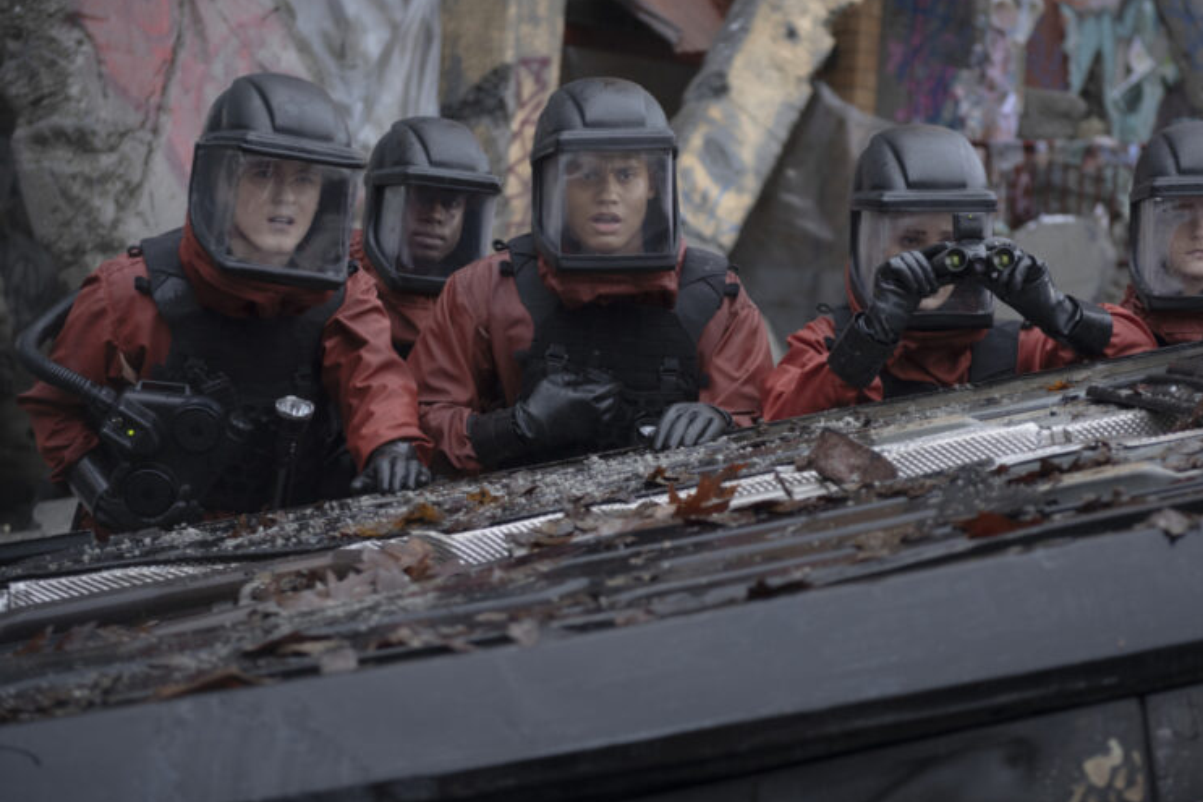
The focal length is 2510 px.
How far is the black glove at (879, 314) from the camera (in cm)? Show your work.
Opposite edges: (925, 253), (840, 380)
Real size ≈ 24.2 cm
Size in pixels = √((925 − 840)² + (380 − 253)²) = 153 px
Depth = focal length × real size ÷ size in pixels = 2510 × 24.2 ÷ 153 = 397.0 cm
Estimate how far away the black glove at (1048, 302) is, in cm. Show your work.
Opposite edges: (987, 253), (1109, 344)
Real size ≈ 24.0 cm
Size in pixels = √((1109 − 987)² + (344 − 253)²) = 152 px
Depth = focal length × real size ÷ size in pixels = 2510 × 24.0 ÷ 152 = 396.3 cm
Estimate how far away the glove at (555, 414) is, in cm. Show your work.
Opposite edges: (467, 431), (623, 405)
Real size ≈ 24.4 cm
Size in pixels = √((623 − 467)² + (431 − 405)²) = 158 px
Depth = focal length × real size ÷ size in pixels = 2510 × 24.4 ÷ 158 = 387.6 cm
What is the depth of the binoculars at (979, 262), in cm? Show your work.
Opposite edges: (930, 261), (1017, 255)
Real size ≈ 13.7 cm
Size in pixels = √((1017 − 930)² + (261 − 255)²) = 87 px
Depth = focal length × real size ÷ size in pixels = 2510 × 13.7 ÷ 87 = 395.3 cm
